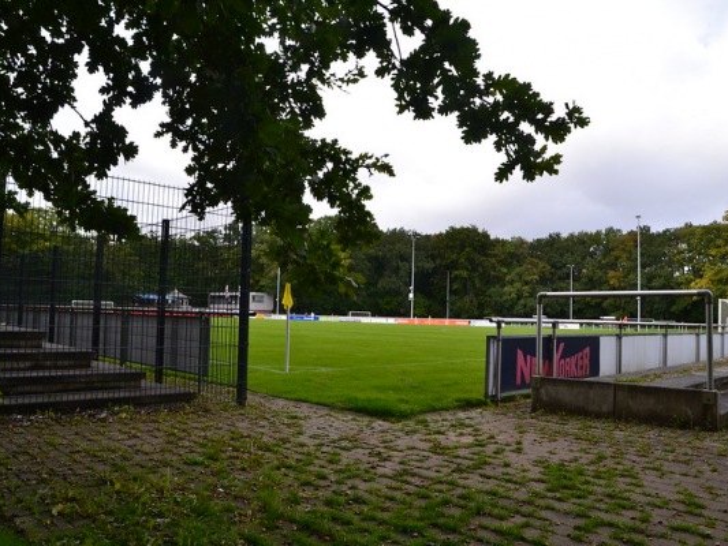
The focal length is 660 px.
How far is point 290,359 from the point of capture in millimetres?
17026

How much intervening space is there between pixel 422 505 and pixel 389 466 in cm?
124

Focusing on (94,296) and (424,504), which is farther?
(94,296)

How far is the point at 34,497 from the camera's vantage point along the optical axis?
4680mm

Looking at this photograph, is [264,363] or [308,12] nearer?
[308,12]

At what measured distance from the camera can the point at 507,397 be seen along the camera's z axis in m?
10.5

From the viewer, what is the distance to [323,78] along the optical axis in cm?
466

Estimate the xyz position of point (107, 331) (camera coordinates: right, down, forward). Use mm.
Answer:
(-4593, 1040, 11820)

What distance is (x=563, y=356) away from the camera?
11.0m

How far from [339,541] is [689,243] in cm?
7045

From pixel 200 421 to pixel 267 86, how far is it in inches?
196

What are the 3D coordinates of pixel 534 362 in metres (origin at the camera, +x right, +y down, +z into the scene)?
(2.90, 1.52, 11.08)

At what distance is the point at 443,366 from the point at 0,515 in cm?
1299

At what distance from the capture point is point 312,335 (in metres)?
30.7

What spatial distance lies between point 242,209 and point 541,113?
1757 mm

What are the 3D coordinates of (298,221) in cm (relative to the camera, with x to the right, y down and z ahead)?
(-36, -28, 362)

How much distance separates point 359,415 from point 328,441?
1886mm

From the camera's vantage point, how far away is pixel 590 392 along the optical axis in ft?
29.0

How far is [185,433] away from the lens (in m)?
7.17

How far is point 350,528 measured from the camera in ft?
13.7

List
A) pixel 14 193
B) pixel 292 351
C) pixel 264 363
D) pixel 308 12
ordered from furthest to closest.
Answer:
1. pixel 292 351
2. pixel 264 363
3. pixel 14 193
4. pixel 308 12

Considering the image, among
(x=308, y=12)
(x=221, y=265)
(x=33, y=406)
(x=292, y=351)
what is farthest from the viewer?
(x=292, y=351)

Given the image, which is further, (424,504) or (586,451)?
(586,451)
